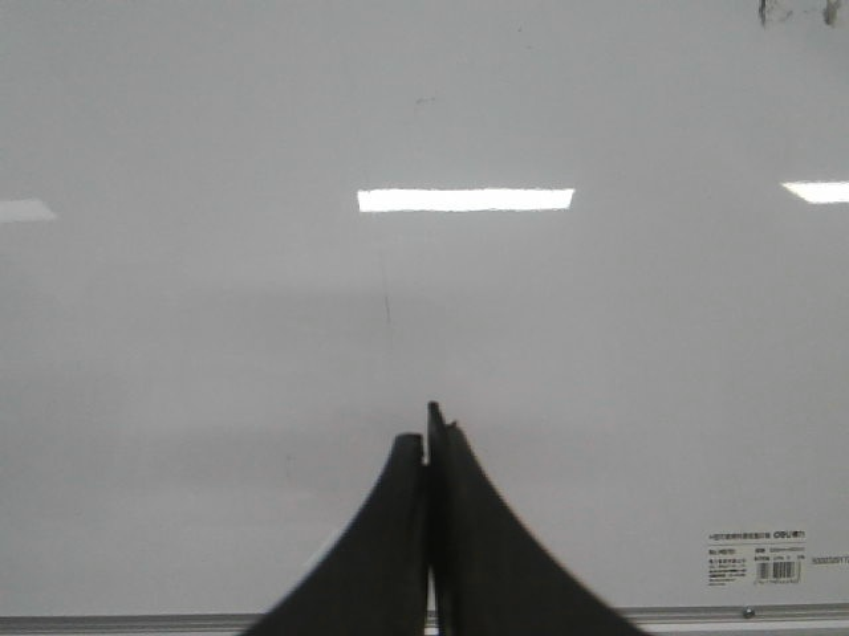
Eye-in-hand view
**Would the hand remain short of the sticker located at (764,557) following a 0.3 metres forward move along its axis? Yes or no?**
No

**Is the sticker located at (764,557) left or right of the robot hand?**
Right

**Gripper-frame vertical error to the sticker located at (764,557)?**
Down by 0.171 metres

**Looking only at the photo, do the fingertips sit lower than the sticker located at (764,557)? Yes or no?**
No

